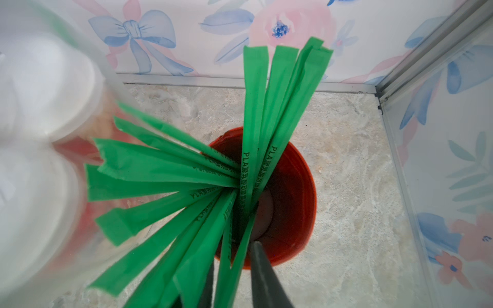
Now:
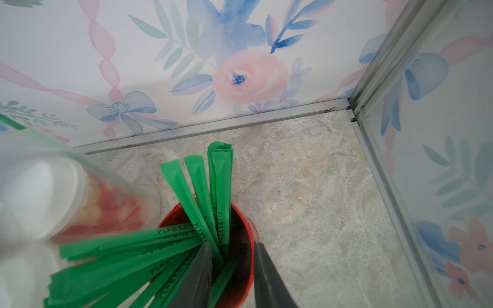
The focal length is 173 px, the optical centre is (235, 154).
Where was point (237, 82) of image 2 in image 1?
[278, 33]
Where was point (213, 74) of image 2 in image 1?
[256, 14]
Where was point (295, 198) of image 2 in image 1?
[315, 171]
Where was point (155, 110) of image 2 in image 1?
[173, 45]
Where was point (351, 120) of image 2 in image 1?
[377, 107]
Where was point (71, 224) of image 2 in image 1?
[80, 134]
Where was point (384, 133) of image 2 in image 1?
[404, 126]
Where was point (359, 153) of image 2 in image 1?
[382, 139]
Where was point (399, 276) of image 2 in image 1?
[404, 257]
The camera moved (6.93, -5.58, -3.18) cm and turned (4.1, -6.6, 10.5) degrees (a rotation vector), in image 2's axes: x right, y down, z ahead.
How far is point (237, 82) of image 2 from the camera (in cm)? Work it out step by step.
Same point in image 1: (278, 33)
Lens distortion: small, but non-square pixels can throw off triangulation
Estimated depth ≈ 33.3 cm
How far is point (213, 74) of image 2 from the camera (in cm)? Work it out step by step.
Same point in image 1: (256, 14)
Lens distortion: small, but non-square pixels can throw off triangulation
Estimated depth ≈ 31.5 cm
